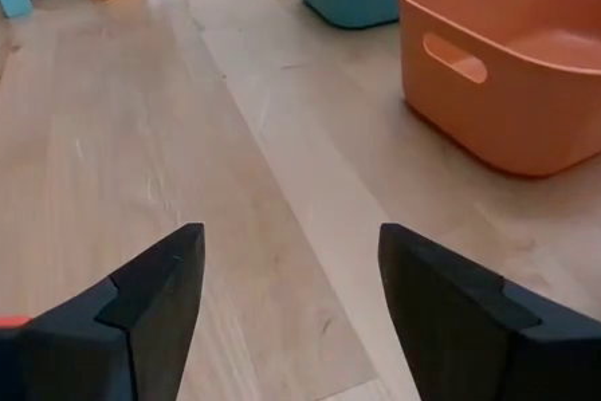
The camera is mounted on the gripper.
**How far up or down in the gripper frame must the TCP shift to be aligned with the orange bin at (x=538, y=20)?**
Up 43 mm.

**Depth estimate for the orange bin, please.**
About 348 mm.

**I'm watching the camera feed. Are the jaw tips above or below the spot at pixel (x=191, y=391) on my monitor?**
Above.

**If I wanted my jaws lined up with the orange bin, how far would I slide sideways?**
Right 221 mm.

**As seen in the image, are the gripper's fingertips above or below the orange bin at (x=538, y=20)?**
Below.

